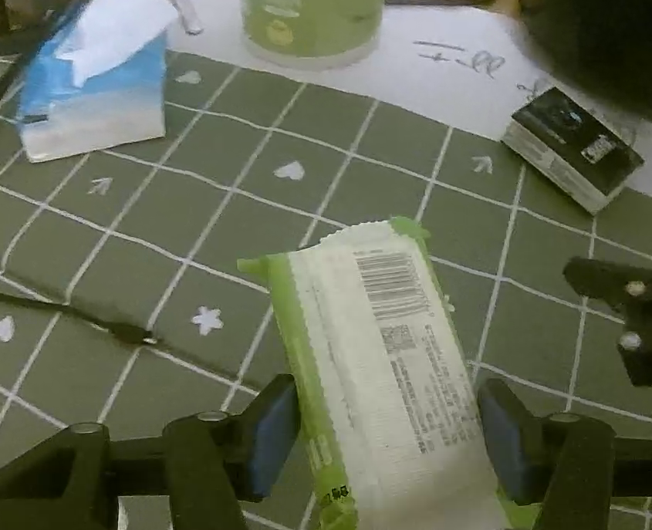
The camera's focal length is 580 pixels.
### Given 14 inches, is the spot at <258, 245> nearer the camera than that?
yep

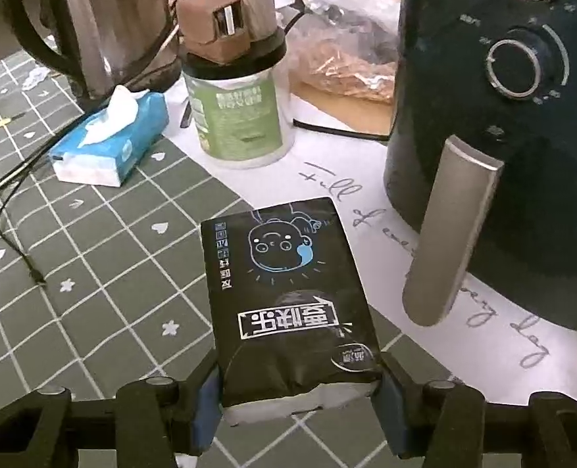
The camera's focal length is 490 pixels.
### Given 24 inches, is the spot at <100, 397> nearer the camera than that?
yep

